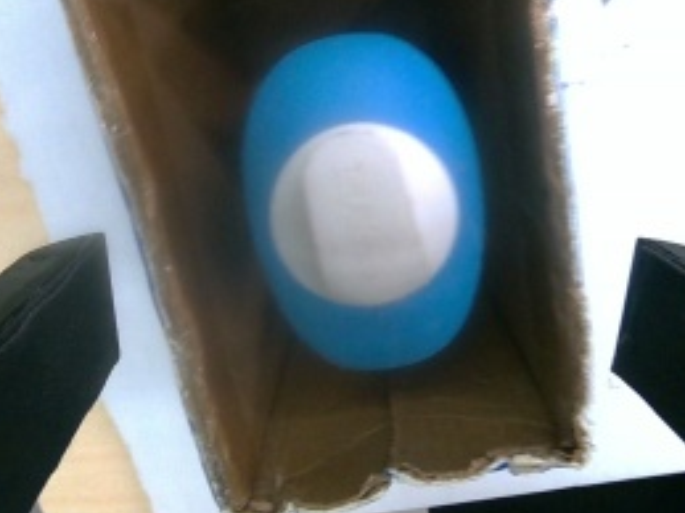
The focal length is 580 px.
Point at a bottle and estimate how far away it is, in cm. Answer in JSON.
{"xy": [361, 199], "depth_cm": 9.4}
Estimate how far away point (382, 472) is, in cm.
16.0
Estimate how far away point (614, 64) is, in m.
0.268
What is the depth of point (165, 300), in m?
0.143
